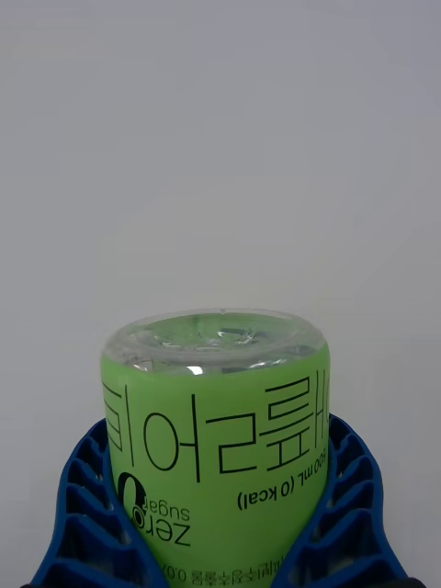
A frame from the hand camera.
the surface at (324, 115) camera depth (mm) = 297
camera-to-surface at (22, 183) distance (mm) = 302
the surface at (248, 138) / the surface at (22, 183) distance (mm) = 194
